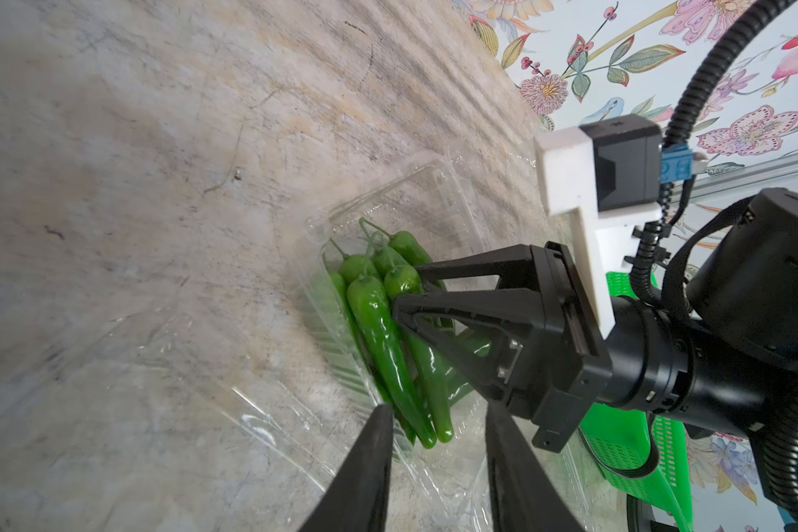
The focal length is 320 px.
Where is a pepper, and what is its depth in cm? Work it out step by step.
Pixel: (366, 296)
Edge pixels: (359, 276), (412, 427)
Apparent size = √((412 − 359)² + (427 − 276)²) = 160 px
Real size ≈ 8.2 cm
Distance = focal length × real size ÷ apparent size = 320 × 8.2 ÷ 160 = 16.4 cm
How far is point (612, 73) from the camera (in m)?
0.50
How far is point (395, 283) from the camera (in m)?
0.17
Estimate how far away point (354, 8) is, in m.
0.26
